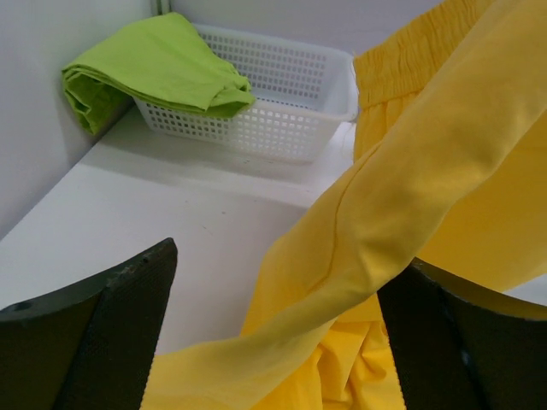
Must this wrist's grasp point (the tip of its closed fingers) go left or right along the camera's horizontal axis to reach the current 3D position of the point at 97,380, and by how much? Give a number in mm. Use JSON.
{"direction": "left", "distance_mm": 45}

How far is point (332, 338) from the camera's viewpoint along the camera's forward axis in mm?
286

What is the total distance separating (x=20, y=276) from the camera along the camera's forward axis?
0.333 meters

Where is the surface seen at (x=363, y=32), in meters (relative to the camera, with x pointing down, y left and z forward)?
(-0.313, -0.155, 0.590)

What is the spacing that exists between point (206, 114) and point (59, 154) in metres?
0.208

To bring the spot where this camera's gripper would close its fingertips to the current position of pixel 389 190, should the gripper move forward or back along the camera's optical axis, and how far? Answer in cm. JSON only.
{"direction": "back", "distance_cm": 4.4}

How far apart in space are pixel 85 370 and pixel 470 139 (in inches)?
4.73

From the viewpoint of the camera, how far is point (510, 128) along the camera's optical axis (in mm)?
94

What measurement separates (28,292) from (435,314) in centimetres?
37.1

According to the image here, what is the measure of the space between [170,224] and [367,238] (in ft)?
1.113

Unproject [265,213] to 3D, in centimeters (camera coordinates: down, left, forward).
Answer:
(0.7, 1.4, 43.8)

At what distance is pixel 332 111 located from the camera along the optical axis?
0.571 metres

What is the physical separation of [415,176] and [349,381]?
0.239 meters

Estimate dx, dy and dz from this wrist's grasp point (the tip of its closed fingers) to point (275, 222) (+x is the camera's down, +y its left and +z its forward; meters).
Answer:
(0.001, -0.001, 0.280)

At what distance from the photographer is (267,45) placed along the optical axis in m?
0.619

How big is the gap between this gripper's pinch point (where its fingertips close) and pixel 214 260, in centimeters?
24.0

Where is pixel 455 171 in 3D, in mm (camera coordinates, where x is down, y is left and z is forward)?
(-11, -53, 98)

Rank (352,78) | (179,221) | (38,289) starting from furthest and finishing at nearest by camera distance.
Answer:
(352,78), (179,221), (38,289)

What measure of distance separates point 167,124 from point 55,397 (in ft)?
1.564

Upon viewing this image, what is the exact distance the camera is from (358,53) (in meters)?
0.615

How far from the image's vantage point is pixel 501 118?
94 mm

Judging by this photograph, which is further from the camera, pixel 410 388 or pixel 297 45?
pixel 297 45

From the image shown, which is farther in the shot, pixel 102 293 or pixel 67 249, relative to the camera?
pixel 67 249

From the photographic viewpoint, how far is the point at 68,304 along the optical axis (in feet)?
0.260

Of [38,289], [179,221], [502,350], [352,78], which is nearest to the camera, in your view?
[502,350]

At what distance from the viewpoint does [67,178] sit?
439 mm

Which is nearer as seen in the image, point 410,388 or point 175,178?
point 410,388
